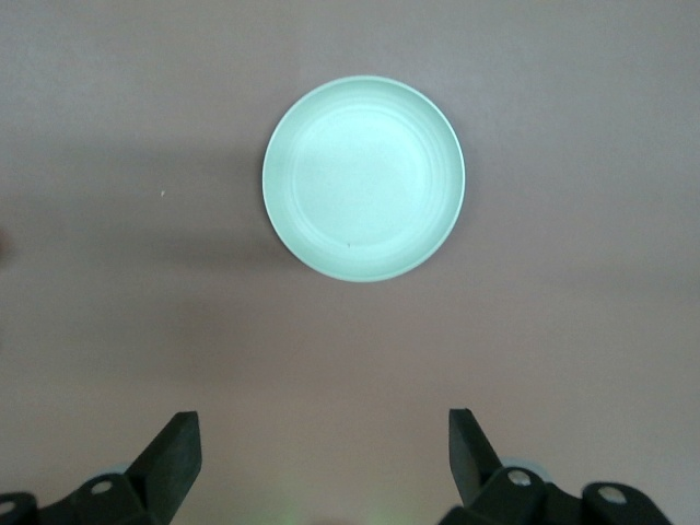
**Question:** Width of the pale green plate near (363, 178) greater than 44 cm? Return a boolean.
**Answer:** false

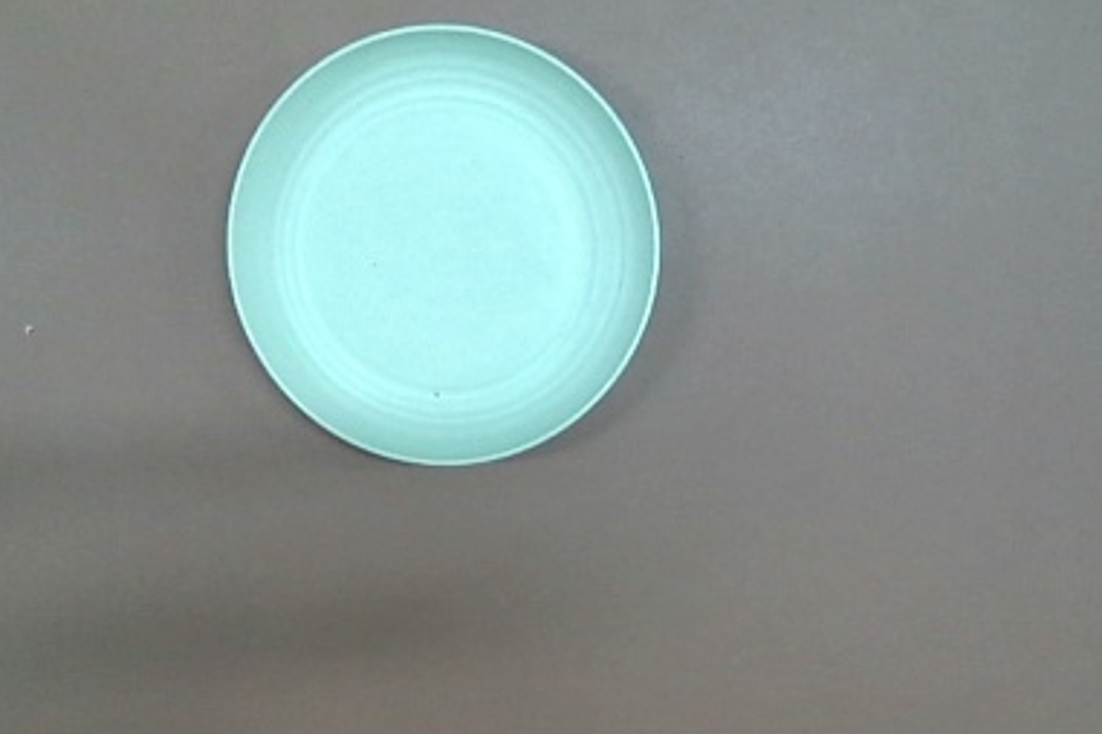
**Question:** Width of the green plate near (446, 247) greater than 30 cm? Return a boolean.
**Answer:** false

